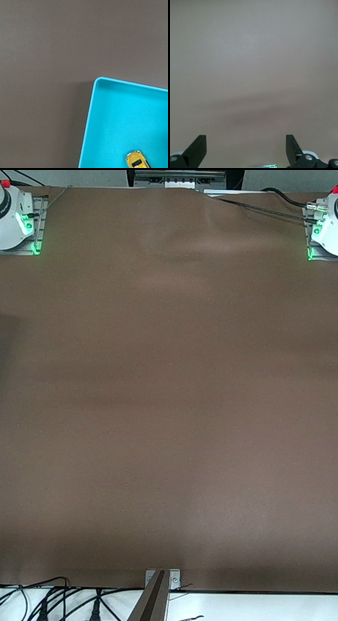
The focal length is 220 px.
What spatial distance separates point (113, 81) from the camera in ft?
1.685

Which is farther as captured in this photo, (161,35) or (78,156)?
(78,156)

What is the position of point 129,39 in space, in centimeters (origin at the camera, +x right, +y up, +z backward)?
(10.9, 10.5, -52.0)

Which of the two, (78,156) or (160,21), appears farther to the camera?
(78,156)

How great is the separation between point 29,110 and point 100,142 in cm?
19.5

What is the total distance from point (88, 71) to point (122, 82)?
107 mm

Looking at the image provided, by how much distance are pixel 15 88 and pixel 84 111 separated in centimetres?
17.8

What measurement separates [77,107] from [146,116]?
0.173 m

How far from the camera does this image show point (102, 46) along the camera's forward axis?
527 millimetres

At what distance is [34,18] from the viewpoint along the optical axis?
1.754 feet

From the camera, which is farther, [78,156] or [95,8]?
[78,156]

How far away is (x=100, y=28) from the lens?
52.4cm

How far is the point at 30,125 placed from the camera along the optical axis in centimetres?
55.8

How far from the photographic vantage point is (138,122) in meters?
0.533

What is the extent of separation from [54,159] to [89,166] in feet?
0.306

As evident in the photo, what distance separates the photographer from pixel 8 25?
0.541m

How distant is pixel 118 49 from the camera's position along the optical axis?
0.524 metres

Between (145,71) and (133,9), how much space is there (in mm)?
149

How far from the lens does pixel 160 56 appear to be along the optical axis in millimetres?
517

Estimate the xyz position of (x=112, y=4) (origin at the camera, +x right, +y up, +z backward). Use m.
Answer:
(0.069, 0.184, -0.517)

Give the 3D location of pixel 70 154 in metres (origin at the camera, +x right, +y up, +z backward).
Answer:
(-0.033, -0.182, -0.556)
